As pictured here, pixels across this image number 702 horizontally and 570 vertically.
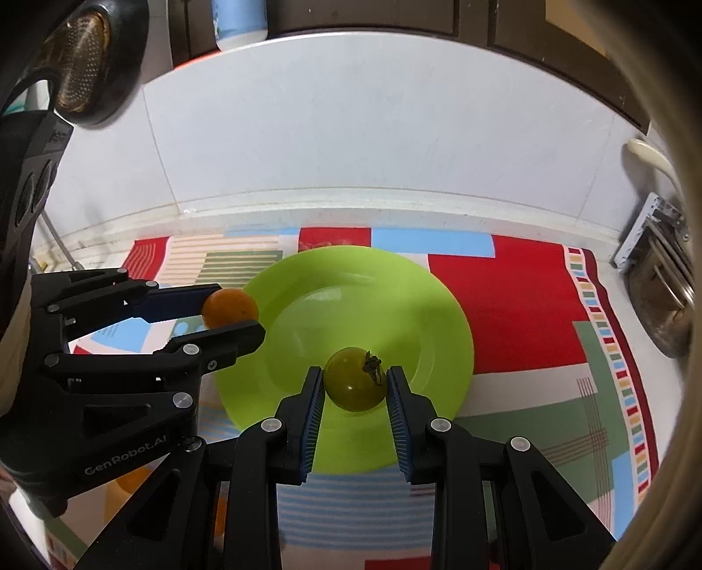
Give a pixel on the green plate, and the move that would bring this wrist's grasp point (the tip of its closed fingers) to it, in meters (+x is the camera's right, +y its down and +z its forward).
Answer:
(394, 308), offset (0.035, -0.030, 0.119)

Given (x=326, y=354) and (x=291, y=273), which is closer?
(x=326, y=354)

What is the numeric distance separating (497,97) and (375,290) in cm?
24.9

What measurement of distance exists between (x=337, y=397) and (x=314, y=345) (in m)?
0.124

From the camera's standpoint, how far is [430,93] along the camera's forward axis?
0.663 feet

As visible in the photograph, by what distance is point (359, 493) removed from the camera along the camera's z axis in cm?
15.3

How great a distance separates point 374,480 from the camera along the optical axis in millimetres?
159

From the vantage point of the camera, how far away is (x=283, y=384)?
20.3 centimetres

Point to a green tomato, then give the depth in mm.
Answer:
[353,380], 105 mm

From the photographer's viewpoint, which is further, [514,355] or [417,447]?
[514,355]

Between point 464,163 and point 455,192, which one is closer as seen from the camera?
point 464,163

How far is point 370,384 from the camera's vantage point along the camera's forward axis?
0.105m

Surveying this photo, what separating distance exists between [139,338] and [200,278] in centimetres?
10.5

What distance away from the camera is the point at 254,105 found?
0.697ft

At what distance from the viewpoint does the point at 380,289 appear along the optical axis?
26.0cm

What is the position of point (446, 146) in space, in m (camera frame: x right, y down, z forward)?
(0.100, -0.169, 0.247)

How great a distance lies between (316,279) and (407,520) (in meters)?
0.228

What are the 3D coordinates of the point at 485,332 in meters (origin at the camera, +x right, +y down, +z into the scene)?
(0.124, 0.030, 0.237)

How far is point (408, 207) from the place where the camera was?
11.79 inches
